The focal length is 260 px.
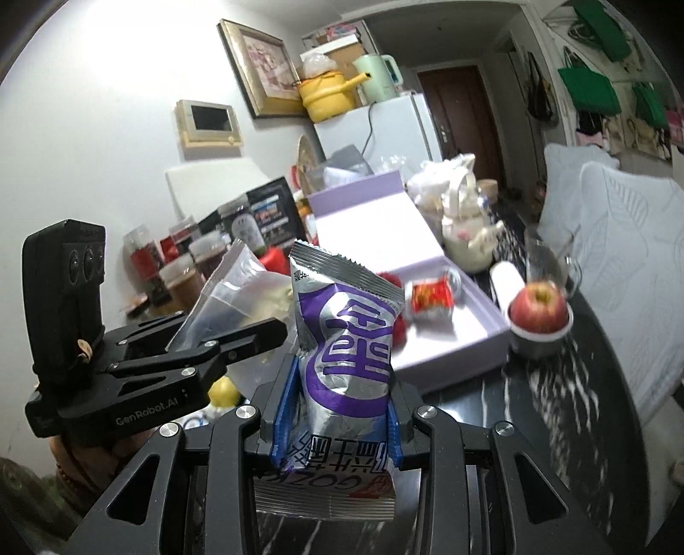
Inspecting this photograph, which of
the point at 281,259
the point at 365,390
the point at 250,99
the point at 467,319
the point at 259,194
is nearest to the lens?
the point at 365,390

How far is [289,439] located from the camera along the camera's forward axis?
7.5cm

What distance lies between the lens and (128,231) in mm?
396

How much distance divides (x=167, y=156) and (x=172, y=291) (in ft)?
1.262

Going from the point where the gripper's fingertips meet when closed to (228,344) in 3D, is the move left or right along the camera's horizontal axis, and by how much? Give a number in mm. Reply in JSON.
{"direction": "left", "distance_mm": 61}

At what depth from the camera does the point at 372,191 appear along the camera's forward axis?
57.5 centimetres

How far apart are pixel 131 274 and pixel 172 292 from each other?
17.0 cm

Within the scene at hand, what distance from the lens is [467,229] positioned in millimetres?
415

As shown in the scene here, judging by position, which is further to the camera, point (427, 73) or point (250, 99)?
point (427, 73)

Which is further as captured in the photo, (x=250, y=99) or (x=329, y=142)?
(x=329, y=142)

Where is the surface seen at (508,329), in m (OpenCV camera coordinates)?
(0.199, 0.045, 0.257)

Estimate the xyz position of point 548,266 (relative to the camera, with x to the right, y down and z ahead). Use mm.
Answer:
(308, -37, 290)

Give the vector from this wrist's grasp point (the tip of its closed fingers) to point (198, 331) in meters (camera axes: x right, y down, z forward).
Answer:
(-0.090, -0.011, 0.022)

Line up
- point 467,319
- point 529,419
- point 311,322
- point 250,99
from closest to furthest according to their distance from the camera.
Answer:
1. point 311,322
2. point 529,419
3. point 467,319
4. point 250,99

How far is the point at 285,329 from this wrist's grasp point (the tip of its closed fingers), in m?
0.046

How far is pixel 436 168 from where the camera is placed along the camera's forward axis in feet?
1.747

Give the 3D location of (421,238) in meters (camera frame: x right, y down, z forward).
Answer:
(0.163, -0.102, 0.482)

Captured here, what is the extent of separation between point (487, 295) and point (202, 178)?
700mm

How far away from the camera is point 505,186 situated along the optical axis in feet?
9.984

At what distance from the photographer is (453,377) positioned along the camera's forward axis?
0.938ft

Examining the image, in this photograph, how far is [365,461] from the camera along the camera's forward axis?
0.072m

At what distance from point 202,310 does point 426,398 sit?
26.3cm

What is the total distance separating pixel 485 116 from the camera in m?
2.639

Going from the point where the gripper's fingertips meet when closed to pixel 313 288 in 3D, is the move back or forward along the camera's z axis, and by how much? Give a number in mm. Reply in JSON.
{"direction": "back", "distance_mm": 21}

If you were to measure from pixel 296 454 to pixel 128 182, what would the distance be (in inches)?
23.55

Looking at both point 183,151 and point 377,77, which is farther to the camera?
point 377,77

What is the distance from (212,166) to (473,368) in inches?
29.24
